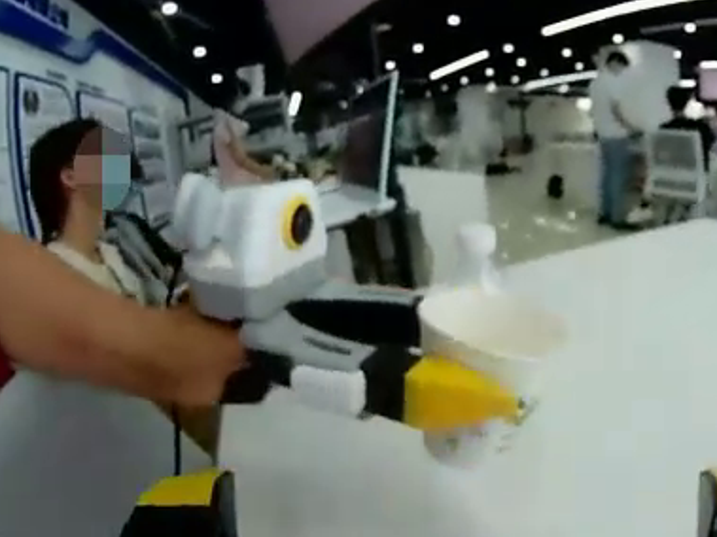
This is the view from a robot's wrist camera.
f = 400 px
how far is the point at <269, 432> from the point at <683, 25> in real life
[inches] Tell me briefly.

234.1 inches

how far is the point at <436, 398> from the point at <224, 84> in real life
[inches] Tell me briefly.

206.2 inches

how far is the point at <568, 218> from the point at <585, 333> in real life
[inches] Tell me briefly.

155.0 inches

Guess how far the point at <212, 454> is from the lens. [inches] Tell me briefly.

Its depth is about 15.5 inches.

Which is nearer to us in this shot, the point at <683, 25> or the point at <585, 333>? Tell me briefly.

It looks like the point at <585, 333> is nearer.

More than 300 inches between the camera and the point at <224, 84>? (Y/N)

N.

